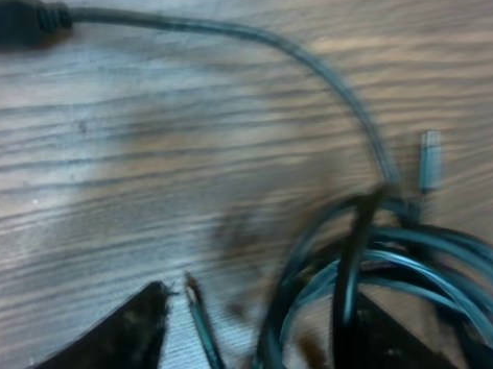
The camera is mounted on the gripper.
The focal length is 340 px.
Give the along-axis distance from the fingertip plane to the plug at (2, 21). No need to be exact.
6cm along the approach axis.
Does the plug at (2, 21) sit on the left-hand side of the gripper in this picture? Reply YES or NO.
YES
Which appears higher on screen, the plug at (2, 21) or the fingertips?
In the image, the plug at (2, 21) appears higher than the fingertips.
